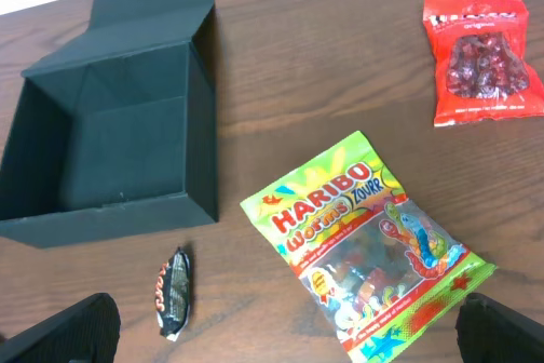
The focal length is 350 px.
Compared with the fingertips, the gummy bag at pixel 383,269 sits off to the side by 8 centimetres right.
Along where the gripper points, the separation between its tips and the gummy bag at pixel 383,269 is 17 centimetres.
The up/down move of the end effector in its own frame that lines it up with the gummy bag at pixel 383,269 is 11 centimetres down.
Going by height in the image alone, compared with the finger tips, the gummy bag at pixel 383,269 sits higher.
